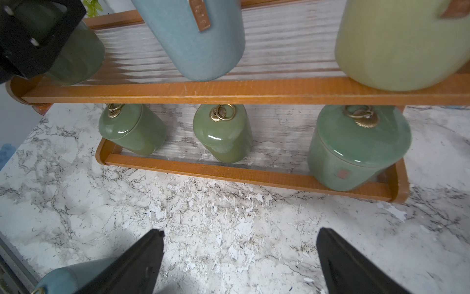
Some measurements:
Compute the depth of the green canister at (76, 58) in camera coordinates. -> 18.3 cm
how far to strafe and how far to raise or lower to aim at the green canister at (76, 58) -> 18.1 cm left / 8.7 cm up
